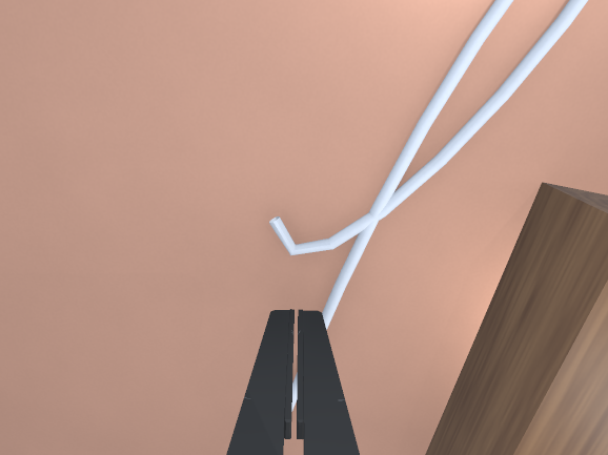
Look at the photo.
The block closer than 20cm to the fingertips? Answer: yes
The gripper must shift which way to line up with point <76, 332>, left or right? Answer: It's left for point <76, 332>.
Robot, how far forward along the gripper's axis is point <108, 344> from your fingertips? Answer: Point <108, 344>: 0.6cm.
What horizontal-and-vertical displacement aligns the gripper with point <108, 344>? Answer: 5.8cm to the left and 1.4cm down, then it's aligned.
